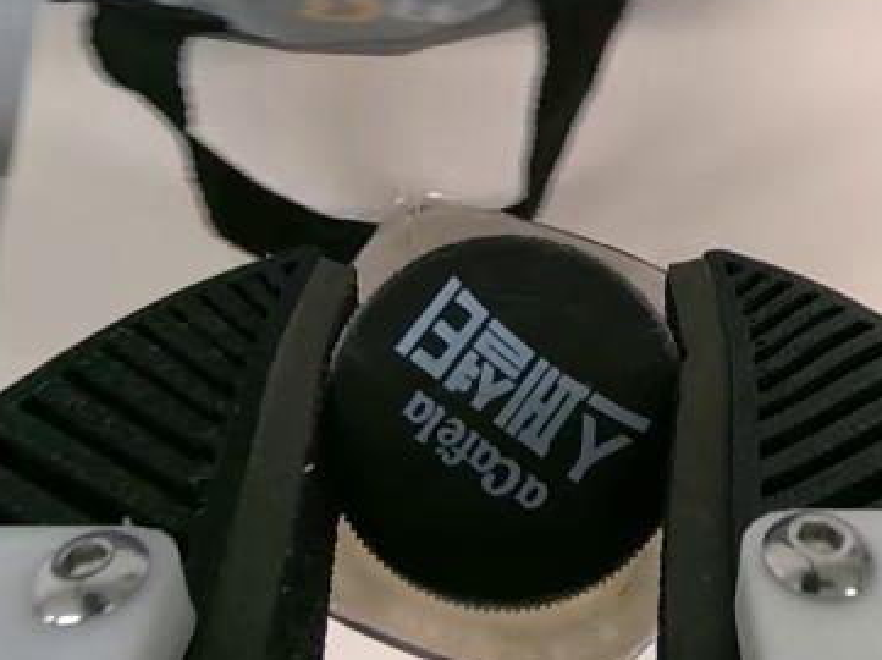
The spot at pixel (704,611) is 27.9 centimeters above the table.
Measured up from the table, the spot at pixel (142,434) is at 26.4 centimeters.
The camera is 35.6 centimeters above the table.
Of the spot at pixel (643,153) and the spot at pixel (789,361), the spot at pixel (643,153) is lower.
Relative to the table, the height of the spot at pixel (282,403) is 26.2 centimeters.
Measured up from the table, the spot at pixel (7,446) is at 26.6 centimeters.
